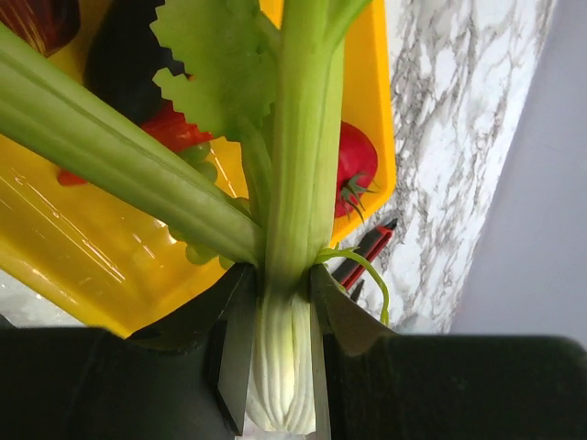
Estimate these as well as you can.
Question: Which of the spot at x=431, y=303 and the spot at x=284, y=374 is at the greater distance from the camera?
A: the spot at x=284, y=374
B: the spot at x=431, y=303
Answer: B

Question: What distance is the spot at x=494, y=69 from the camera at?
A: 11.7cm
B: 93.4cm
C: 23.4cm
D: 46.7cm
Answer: D

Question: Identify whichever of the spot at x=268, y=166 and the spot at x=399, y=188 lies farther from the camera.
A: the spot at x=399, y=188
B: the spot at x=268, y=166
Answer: A

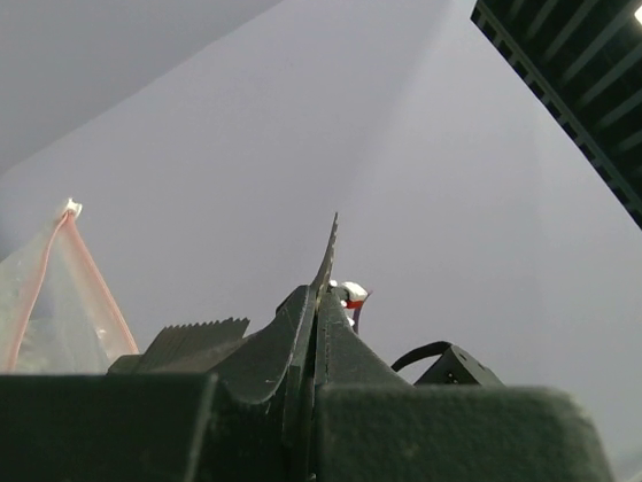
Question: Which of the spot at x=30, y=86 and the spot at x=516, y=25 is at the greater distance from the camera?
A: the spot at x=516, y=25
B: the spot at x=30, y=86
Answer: A

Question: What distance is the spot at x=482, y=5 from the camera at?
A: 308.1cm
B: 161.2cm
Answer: A

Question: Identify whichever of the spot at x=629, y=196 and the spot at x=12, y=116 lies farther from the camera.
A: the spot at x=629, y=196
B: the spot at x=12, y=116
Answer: A

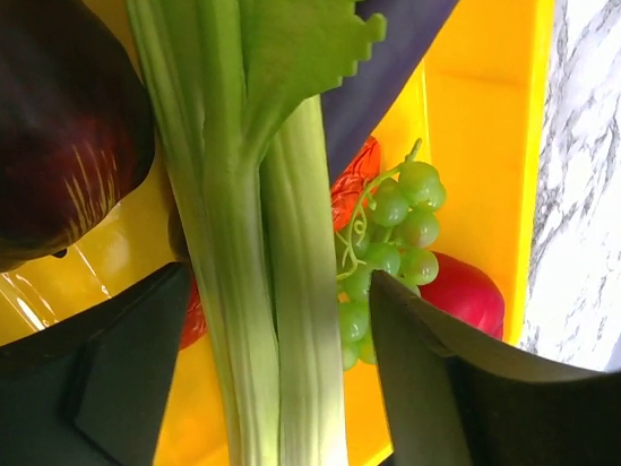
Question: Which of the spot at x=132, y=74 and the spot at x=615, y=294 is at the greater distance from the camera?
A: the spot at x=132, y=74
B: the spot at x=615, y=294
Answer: B

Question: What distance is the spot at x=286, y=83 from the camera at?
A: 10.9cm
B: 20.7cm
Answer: A

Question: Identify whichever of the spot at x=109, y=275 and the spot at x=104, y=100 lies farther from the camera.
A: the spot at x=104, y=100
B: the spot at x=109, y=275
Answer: B

